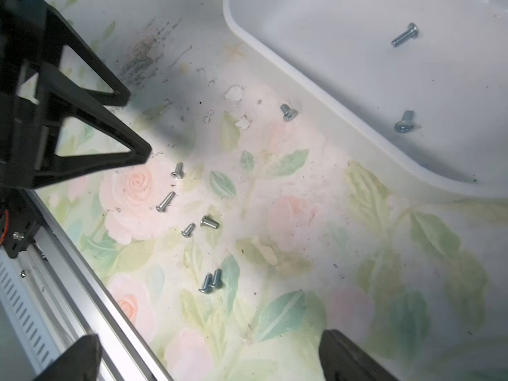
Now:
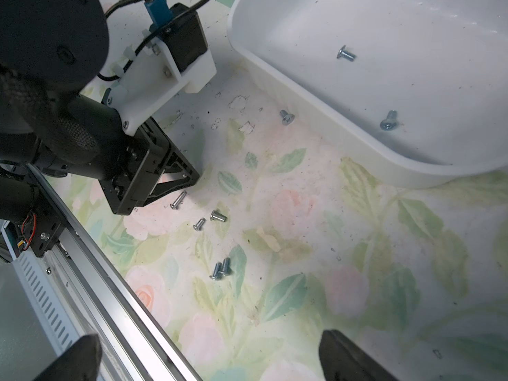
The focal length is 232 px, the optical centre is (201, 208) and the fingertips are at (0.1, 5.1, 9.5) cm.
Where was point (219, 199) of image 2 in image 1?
[211, 203]
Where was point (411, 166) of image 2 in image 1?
[428, 178]
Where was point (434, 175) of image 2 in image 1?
[452, 192]
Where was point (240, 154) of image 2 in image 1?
[235, 152]
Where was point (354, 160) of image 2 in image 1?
[363, 165]
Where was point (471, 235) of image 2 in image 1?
[491, 258]
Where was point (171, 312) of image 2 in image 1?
[156, 326]
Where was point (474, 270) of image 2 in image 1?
[492, 297]
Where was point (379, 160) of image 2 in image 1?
[392, 167]
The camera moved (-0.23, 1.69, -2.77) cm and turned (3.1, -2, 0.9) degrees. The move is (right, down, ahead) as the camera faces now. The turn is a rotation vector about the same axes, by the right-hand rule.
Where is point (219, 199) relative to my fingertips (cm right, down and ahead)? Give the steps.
Match in image 1: (211, 203)
Lens distortion: small
With the camera's turn undone = (211, 203) rotated by (-3.1, 2, -0.9) degrees = (219, 215)
Shift in y = 215 - 199 = 16 px
Pixels from centre = 215 - 208 = 7 px
Depth = (focal length · move down - pixels from centre · move ahead) / shift = (232 · 1.69 - 7 · (-2.77)) / 16 = (392.08 - (-19.39)) / 16 = 411.47 / 16 = 25.7 cm
Right of the camera ≈ 2.0 cm
Down from the camera ≈ -0.8 cm
Offset = (right, down, depth) - fingertips = (2.0, -0.8, 25.7) - (0.1, 5.1, 9.5) = (1.9, -5.9, 16.2) cm
Between the fingers? no
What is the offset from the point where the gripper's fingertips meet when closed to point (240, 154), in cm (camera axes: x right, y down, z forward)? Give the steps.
Match in image 1: (235, 152)
Lens distortion: small
With the camera's turn undone = (235, 152) rotated by (-3.1, 2, -0.9) degrees = (242, 164)
Shift in y = 164 - 154 = 10 px
Pixels from centre = 164 - 208 = -44 px
Depth = (focal length · move down - pixels from centre · move ahead) / shift = (232 · 1.69 - (-44) · (-2.77)) / 10 = (392.08 - 121.88) / 10 = 270.2 / 10 = 27.0 cm
Right of the camera ≈ 4.5 cm
Down from the camera ≈ -5.8 cm
Offset = (right, down, depth) - fingertips = (4.5, -5.8, 27.0) - (0.1, 5.1, 9.5) = (4.4, -10.9, 17.5) cm
Between the fingers? no
